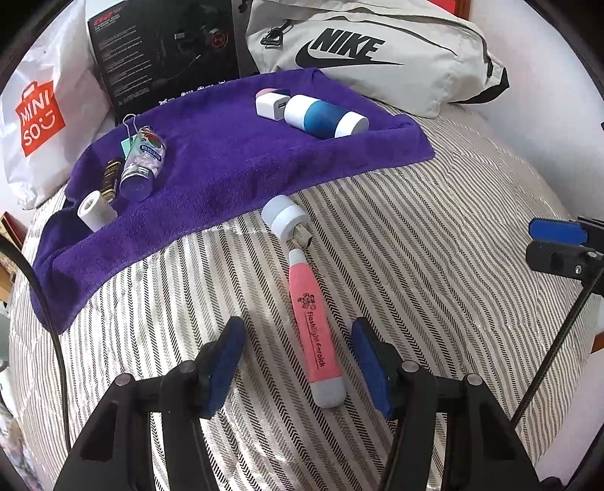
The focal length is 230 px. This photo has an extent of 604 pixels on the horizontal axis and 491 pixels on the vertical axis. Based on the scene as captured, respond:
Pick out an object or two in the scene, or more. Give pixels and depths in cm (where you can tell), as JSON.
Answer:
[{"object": "white tube", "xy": [94, 212]}, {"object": "white plug adapter", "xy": [285, 221], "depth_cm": 13.2}, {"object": "small dark bottle", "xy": [110, 179], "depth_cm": 17.5}, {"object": "blue-and-white cylinder", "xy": [325, 117], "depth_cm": 17.2}, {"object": "black box", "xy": [162, 49]}, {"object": "clear bottle", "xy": [144, 162]}]

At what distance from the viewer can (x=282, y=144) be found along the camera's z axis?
0.20 m

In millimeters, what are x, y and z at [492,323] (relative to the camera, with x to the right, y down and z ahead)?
(136, 43, 116)

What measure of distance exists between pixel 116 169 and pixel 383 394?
0.990ft

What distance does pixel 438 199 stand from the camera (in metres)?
0.17

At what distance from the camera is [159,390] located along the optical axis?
6.4cm

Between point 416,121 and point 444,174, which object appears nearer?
point 444,174

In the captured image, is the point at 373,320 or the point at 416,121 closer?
the point at 373,320

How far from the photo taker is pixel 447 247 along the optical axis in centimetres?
14.8

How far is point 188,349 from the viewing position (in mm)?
117

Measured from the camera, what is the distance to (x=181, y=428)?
0.151 ft

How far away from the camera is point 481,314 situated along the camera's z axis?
120 millimetres

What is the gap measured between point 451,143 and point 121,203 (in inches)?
15.23

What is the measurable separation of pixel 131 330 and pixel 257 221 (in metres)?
0.12

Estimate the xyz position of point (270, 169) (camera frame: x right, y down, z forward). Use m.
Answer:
(-0.018, -0.060, 0.140)

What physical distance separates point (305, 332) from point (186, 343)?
70 mm

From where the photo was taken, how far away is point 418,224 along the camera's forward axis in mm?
158
